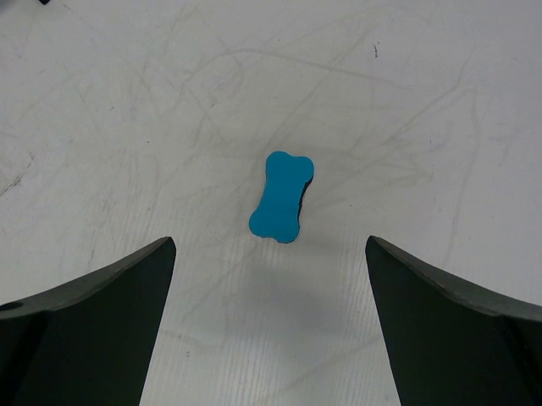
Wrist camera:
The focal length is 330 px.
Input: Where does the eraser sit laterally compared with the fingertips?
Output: right by 0.4 inches
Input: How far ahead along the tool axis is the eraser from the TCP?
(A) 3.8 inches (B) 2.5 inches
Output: A
